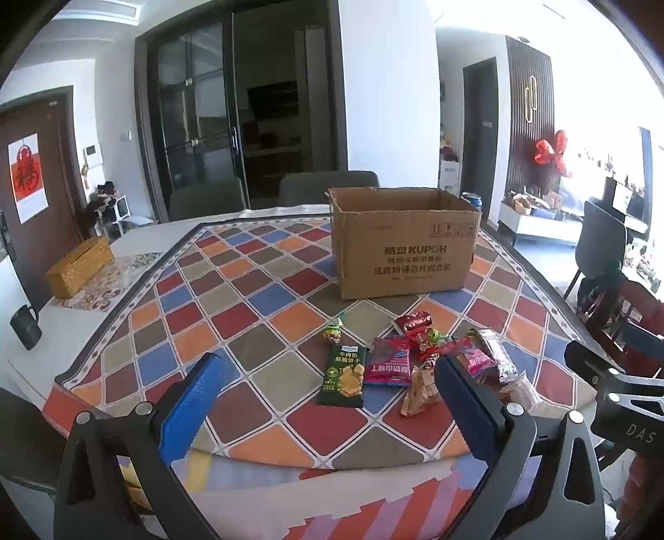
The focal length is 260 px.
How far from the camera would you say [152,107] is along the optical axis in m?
1.256

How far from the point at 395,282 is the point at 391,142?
1331 mm

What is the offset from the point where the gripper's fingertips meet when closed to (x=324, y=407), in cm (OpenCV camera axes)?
(-0.4, 10.5, 13.1)

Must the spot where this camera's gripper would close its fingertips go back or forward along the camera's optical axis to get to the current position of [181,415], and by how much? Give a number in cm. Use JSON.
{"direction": "back", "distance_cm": 6.5}

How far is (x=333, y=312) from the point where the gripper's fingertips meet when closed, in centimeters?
26.6

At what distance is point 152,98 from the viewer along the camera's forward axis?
1214mm

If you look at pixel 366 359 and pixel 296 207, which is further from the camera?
pixel 296 207

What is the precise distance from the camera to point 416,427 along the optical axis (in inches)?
8.92

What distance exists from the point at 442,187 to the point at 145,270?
3.812 m

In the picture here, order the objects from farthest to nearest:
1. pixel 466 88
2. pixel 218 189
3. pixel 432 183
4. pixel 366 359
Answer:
pixel 466 88, pixel 432 183, pixel 218 189, pixel 366 359

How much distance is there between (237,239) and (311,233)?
0.676 feet

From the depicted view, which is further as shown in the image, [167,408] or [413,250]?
[413,250]

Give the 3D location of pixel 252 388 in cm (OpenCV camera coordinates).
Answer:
(-9.4, 13.0, 28.6)

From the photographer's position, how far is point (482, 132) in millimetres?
2586

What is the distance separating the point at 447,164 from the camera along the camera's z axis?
3141 millimetres

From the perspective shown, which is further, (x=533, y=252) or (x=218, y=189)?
(x=533, y=252)

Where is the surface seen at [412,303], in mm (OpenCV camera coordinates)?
(138, 34, 404)

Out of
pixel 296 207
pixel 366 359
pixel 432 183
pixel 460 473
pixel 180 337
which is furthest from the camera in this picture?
pixel 432 183

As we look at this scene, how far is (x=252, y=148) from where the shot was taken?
8.653ft

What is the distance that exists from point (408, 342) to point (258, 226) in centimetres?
59.0

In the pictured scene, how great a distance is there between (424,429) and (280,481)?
15.5 cm

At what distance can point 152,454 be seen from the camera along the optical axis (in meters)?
0.043

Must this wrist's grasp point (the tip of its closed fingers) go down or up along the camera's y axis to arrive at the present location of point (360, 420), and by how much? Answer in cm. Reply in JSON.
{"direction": "down", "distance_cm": 11.4}

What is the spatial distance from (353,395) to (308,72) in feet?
6.059

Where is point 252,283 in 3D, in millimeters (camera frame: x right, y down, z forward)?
(-147, 3, 476)

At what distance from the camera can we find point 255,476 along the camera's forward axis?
0.190 m

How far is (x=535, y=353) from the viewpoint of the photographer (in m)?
0.278
